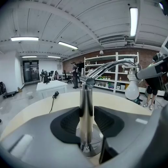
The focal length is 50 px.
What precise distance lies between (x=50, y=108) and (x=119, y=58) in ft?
10.885

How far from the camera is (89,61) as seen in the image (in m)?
3.491

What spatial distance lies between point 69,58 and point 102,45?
12.448 feet

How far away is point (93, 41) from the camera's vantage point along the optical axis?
2312 mm

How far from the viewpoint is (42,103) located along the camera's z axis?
1.201ft

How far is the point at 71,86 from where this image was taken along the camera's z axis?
3.397 m

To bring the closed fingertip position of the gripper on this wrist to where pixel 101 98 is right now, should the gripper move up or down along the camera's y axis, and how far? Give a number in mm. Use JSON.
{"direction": "down", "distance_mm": 100}

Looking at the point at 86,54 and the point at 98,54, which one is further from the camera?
the point at 86,54

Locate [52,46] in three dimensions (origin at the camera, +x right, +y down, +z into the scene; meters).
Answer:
(-2.168, -2.564, 2.531)

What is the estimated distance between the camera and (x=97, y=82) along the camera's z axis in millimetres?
3205

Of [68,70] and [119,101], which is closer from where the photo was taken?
[119,101]

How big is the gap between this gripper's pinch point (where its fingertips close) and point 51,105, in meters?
0.402

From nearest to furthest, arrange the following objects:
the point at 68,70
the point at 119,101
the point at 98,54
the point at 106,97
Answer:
the point at 119,101, the point at 106,97, the point at 98,54, the point at 68,70

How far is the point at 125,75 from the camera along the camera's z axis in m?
2.253

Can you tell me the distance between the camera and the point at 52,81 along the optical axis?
1.307 metres

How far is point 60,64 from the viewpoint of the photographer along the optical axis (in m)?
5.343

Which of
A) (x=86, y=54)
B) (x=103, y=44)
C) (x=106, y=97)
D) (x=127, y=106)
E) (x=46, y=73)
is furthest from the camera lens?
(x=86, y=54)

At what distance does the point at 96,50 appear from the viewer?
9.903 ft

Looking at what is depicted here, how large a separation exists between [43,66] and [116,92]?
6.828 m

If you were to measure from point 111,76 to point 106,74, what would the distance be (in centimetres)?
30.4

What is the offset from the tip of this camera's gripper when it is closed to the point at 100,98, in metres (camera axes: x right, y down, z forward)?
(0.156, 0.101, 0.357)

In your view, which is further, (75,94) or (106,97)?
(75,94)

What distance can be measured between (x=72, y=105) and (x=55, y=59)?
614.7 cm

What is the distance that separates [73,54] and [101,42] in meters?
3.337

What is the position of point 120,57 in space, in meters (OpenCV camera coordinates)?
(1.882, -1.372, 1.953)

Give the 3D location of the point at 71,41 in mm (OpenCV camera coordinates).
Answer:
(-765, -2564, 2349)

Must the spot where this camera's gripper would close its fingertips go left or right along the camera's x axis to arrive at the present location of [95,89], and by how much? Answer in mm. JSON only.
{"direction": "right", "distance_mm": 677}
